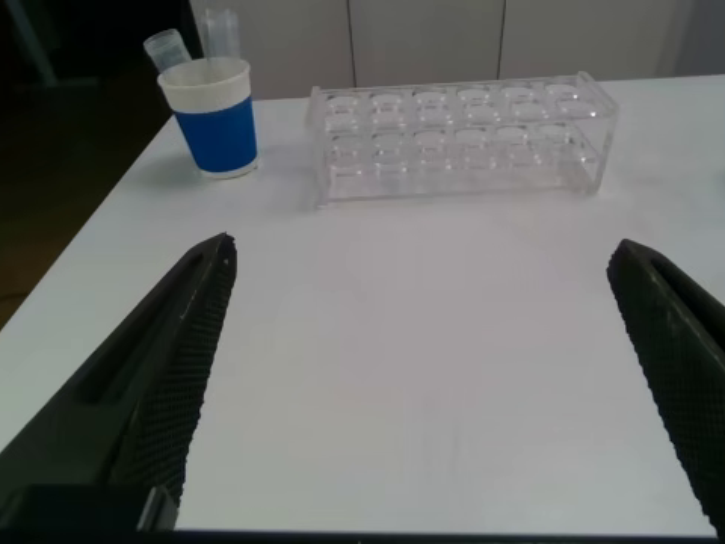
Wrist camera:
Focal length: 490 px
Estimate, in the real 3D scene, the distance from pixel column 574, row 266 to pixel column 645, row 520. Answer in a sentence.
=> Measured in 3D, the distance from pixel column 574, row 266 to pixel column 645, row 520 is 17.0cm.
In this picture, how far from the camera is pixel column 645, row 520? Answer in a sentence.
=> The depth of pixel column 645, row 520 is 21.0cm.
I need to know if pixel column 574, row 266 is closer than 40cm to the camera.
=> Yep.
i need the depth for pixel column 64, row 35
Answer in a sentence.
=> Pixel column 64, row 35 has a depth from the camera of 319.5cm.
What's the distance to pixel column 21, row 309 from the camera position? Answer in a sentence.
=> Pixel column 21, row 309 lies at roughly 35.1cm from the camera.
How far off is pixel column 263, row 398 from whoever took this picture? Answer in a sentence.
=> The camera sees pixel column 263, row 398 at a depth of 27.5cm.
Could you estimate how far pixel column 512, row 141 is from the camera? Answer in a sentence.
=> The z-distance from the camera to pixel column 512, row 141 is 38.3cm.
